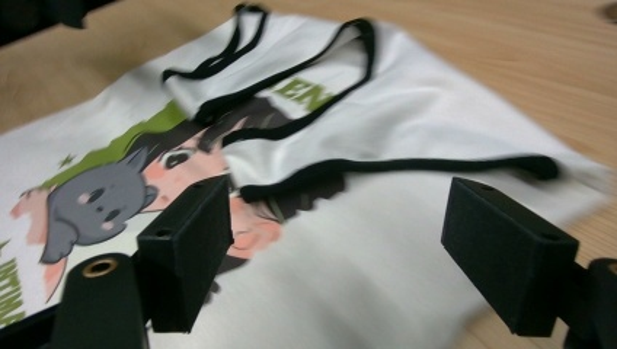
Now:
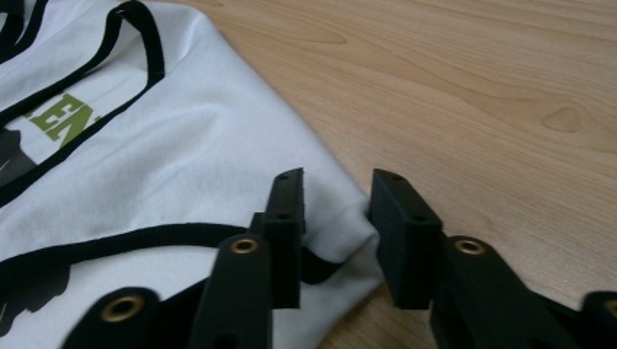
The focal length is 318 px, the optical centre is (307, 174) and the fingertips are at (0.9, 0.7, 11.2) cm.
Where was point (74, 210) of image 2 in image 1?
[353, 140]
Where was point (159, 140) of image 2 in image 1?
[400, 105]
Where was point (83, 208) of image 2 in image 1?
[357, 140]
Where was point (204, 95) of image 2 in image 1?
[426, 81]
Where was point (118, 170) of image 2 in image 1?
[374, 121]
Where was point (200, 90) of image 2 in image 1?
[422, 78]
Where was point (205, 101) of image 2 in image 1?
[428, 85]
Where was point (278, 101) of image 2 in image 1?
[484, 90]
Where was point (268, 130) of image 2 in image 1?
[483, 106]
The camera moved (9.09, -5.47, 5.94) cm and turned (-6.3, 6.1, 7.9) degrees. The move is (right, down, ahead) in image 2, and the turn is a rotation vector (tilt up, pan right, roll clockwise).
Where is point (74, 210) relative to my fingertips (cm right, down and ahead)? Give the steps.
In image 1: (353, 140)
Lens distortion: small
Corrected for the turn = (353, 140) rotated by (6.3, -6.1, -7.9) degrees = (312, 101)
Disparity in x = 312 - 74 = 238 px
Pixels from centre = 312 - 307 = 5 px
Depth = (focal length * move right - pixels from centre * move ahead) / disparity = (318 * 9.09 - 5 * 5.94) / 238 = (2890.62 - 29.7) / 238 = 2860.92 / 238 = 12.0 cm
Right of the camera = (x - centre x) * depth / focal length = (74 - 307) * 12.0 / 318 = -8.8 cm
Down from the camera = (y - centre y) * depth / focal length = (210 - 174) * 12.0 / 318 = 1.4 cm
Offset = (right, down, depth) - fingertips = (-8.8, 1.4, 12.0) - (0.9, 0.7, 11.2) = (-9.7, 0.7, 0.8) cm
Between the fingers? no
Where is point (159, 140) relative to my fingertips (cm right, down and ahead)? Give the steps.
In image 1: (400, 105)
Lens distortion: small
Corrected for the turn = (400, 105) rotated by (6.3, -6.1, -7.9) degrees = (354, 59)
Disparity in x = 354 - 159 = 195 px
Pixels from centre = 354 - 307 = 47 px
Depth = (focal length * move right - pixels from centre * move ahead) / disparity = (318 * 9.09 - 47 * 5.94) / 195 = (2890.62 - 279.18) / 195 = 2611.44 / 195 = 13.4 cm
Right of the camera = (x - centre x) * depth / focal length = (159 - 307) * 13.4 / 318 = -6.2 cm
Down from the camera = (y - centre y) * depth / focal length = (140 - 174) * 13.4 / 318 = -1.4 cm
Offset = (right, down, depth) - fingertips = (-6.2, -1.4, 13.4) - (0.9, 0.7, 11.2) = (-7.1, -2.1, 2.2) cm
Between the fingers? no
